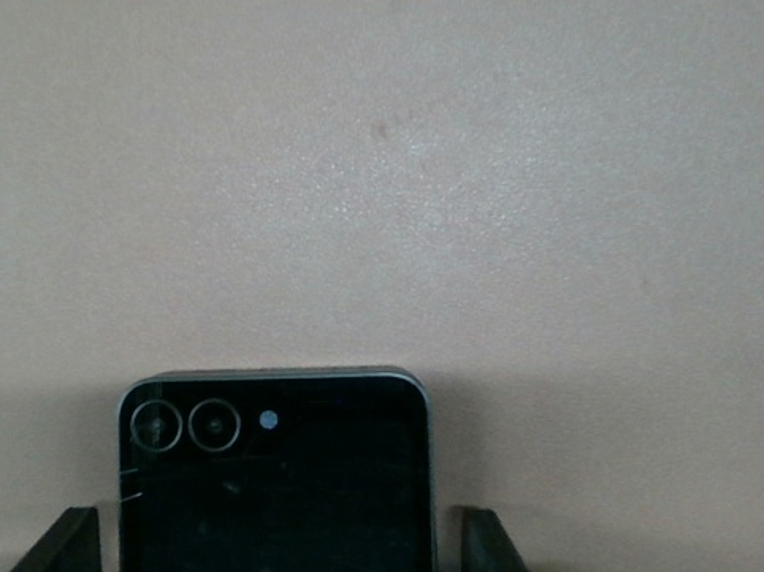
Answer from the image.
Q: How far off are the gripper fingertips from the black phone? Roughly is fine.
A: Something like 33 mm.
